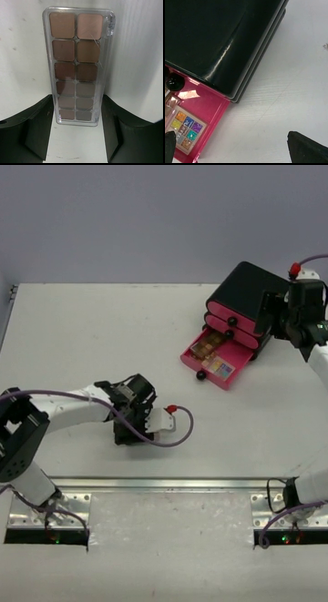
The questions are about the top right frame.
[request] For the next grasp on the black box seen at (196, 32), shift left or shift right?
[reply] left
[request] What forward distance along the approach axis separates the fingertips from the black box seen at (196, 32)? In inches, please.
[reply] around 4.4 inches
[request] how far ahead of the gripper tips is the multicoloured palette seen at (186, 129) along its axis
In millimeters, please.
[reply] around 131 millimeters
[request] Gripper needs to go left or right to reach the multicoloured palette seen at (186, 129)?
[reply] left
